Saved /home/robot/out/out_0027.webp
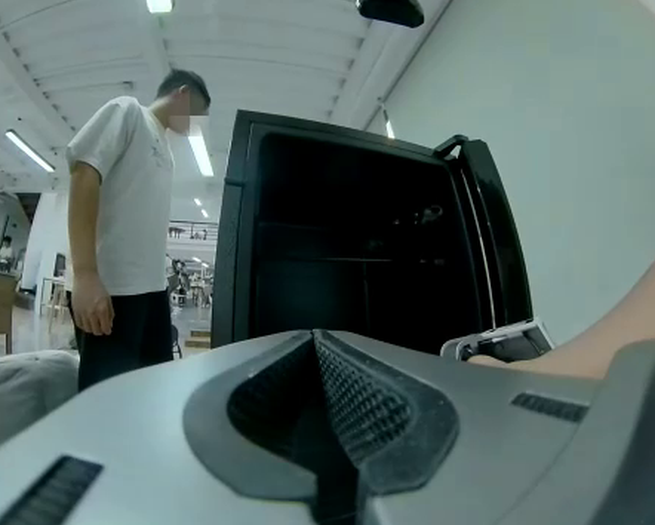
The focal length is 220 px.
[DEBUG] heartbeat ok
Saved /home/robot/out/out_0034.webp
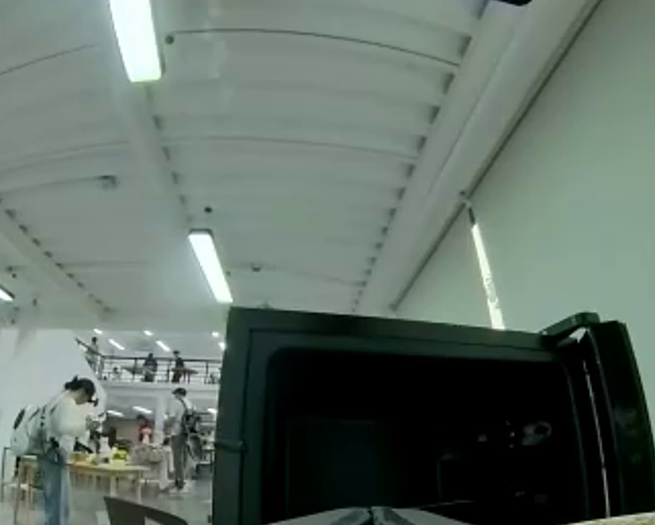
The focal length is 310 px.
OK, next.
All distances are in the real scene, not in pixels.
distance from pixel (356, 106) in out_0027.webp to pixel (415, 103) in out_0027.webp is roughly 0.88 meters
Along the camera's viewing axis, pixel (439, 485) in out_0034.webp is 0.39 meters out.
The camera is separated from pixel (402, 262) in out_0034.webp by 3.46 meters.
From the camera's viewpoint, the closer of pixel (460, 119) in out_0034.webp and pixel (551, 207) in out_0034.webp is pixel (551, 207) in out_0034.webp.
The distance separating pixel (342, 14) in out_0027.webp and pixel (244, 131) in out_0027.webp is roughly 2.47 meters.
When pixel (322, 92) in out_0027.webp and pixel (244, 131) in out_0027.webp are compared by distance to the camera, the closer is pixel (244, 131) in out_0027.webp.
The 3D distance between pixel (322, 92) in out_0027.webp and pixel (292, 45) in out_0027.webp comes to 0.79 meters.
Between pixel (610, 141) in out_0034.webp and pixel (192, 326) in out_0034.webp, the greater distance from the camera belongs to pixel (192, 326) in out_0034.webp.
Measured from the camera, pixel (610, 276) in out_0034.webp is 1.08 meters away.
